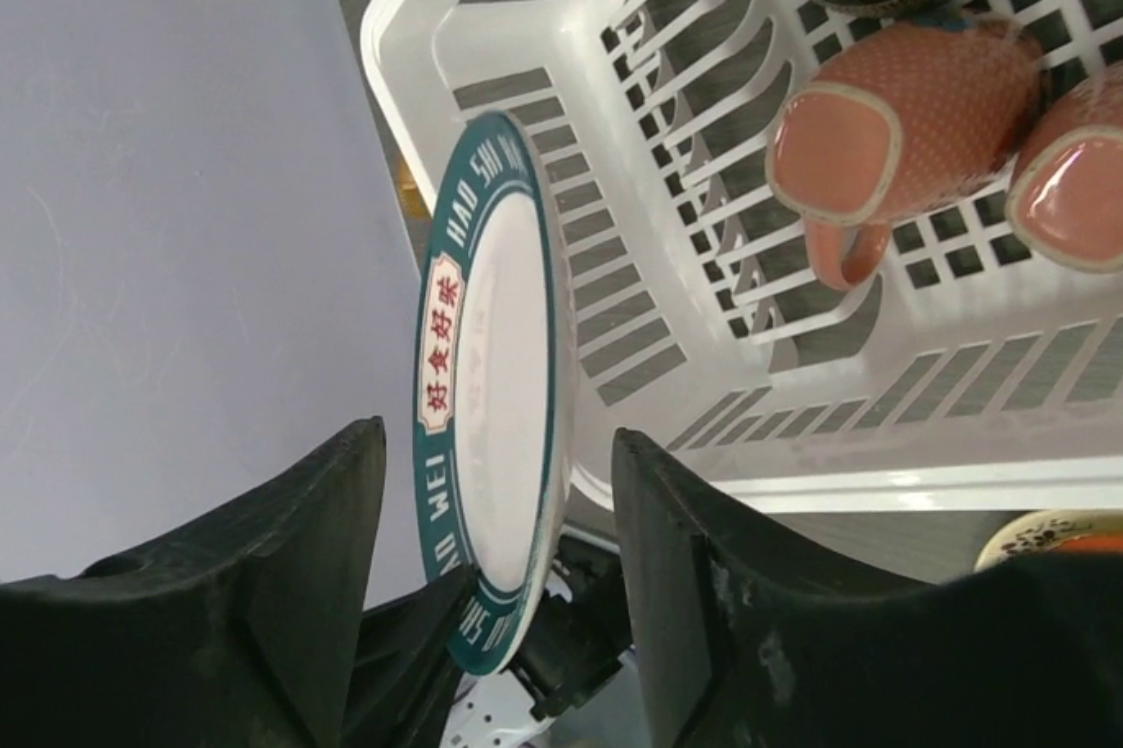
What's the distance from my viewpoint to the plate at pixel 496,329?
26.4 centimeters
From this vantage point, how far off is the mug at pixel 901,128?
24.0 centimeters
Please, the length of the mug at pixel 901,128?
11.3 centimeters
